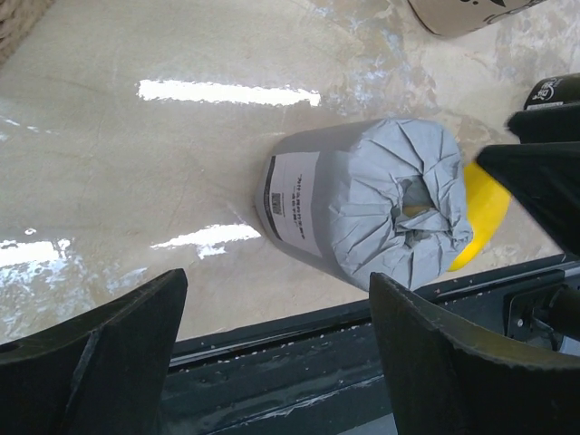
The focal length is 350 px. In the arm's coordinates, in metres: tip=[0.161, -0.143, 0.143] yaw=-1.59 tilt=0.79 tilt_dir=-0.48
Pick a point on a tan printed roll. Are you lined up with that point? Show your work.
Tan printed roll: at (446, 17)
Where the gripper would land, going straight down: (209, 227)
Gap right in the picture ≈ 0.198 m
Gap up in the picture ≈ 0.173 m
Picture right, in the arm's axes = (cos(yaw), sin(yaw)) = (cos(-1.59), sin(-1.59)) = (-0.019, -1.000)
Picture up, in the arm's axes = (-sin(yaw), cos(yaw)) = (1.000, -0.019)
Move = gap right * picture right + gap up * picture up = 0.198 * (-0.019, -1.000) + 0.173 * (1.000, -0.019) = (0.169, -0.201) m
Goal = tip + move = (0.161, -0.143) + (0.169, -0.201) = (0.330, -0.344) m
Distance to move = sqrt(0.169^2 + (-0.201)^2) = 0.263 m
Lined up (within 0.02 m)? 0.263 >= 0.02, so no
